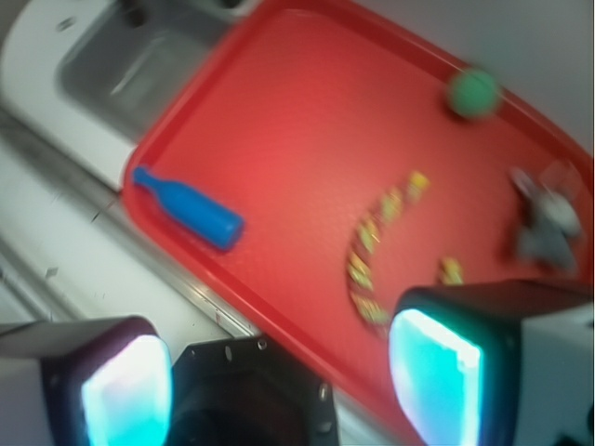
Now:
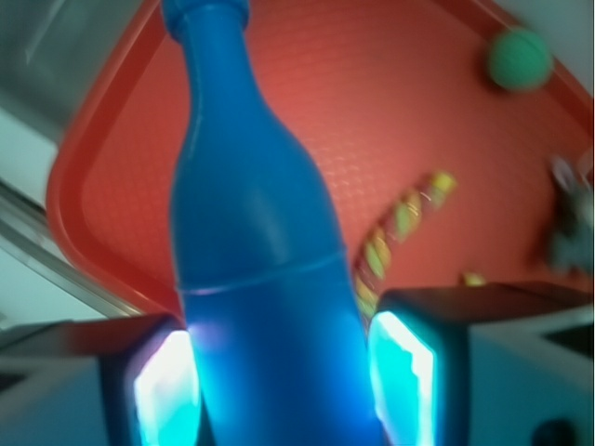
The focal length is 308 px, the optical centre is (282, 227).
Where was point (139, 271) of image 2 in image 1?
[188, 240]
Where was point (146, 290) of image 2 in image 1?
[191, 253]
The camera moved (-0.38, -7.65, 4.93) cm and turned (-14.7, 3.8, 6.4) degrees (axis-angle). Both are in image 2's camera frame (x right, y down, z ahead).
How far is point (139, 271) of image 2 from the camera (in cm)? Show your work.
Match in image 1: (188, 240)
Lens distortion: small
Corrected for the turn = (188, 240) rotated by (14.7, -3.8, -6.4) degrees = (161, 172)
Disparity in y = 172 - 271 = -99 px
Pixels from centre = 172 - 227 = -55 px
Depth = (focal length * move down - pixels from centre * move ahead) / disparity = (308 * (-7.65) - (-55) * 4.93) / (-99) = (-2356.2 - (-271.15)) / (-99) = -2085.05 / (-99) = 21.1 cm
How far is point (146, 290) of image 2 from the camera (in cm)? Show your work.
Match in image 1: (191, 253)
Lens distortion: small
Corrected for the turn = (191, 253) rotated by (14.7, -3.8, -6.4) degrees = (167, 185)
Disparity in y = 185 - 290 = -105 px
Pixels from centre = 185 - 227 = -42 px
Depth = (focal length * move down - pixels from centre * move ahead) / disparity = (308 * (-7.65) - (-42) * 4.93) / (-105) = (-2356.2 - (-207.06)) / (-105) = -2149.14 / (-105) = 20.5 cm
